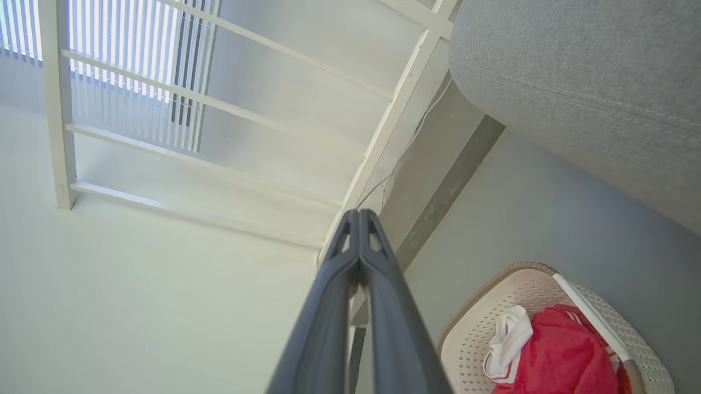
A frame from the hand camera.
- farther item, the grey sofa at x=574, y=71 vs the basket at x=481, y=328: basket
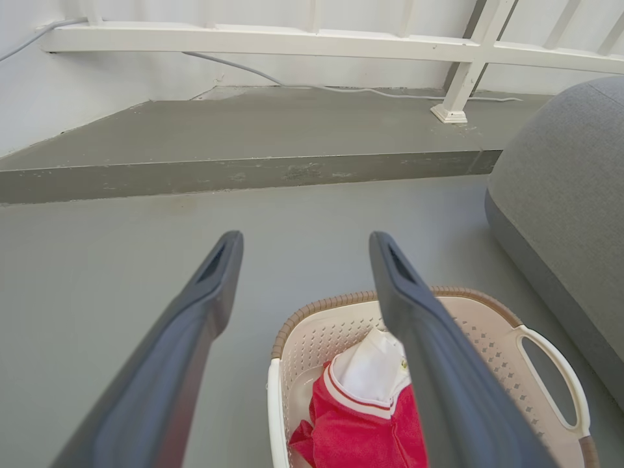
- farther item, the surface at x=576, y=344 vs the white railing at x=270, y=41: white railing at x=270, y=41
